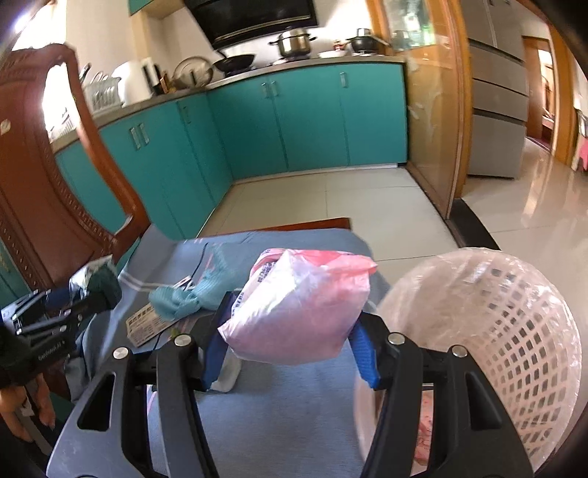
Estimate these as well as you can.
From where this photo was taken, how far away is point (151,262) in inches? A rough figure will do. Don't use digits.
fifteen inches
please estimate depth for point (212,133)
Report lengths in inches. A rough figure will do. Don't use digits.
fifty-one inches
From where this photo was taken, how far away is point (119,241) in inches? A rough figure will do. Don't use digits.
thirteen inches
Point (239,175) is further than point (200,181) by how much in inches? A rough figure will do. Don't use digits.
sixteen inches
How far does the camera sit from point (287,65) in inches? A rough figure will do. Don't use digits.
forty-two inches
What's the distance from my viewpoint to point (409,366) in inches? A rough figure will do. Don't use digits.
two inches
Distance of point (119,241) relative to point (239,175) in inches? A rough figure will do. Don't use digits.
fifty-three inches
